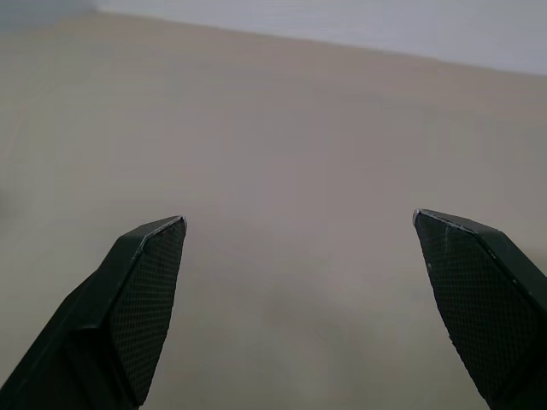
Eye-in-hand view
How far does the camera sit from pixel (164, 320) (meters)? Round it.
0.08
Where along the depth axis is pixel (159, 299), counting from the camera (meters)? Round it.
0.08
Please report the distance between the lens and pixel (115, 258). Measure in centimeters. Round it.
7
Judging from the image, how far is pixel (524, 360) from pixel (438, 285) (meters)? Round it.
0.03
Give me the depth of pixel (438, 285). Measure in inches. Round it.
3
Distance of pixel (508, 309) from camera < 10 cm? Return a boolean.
True
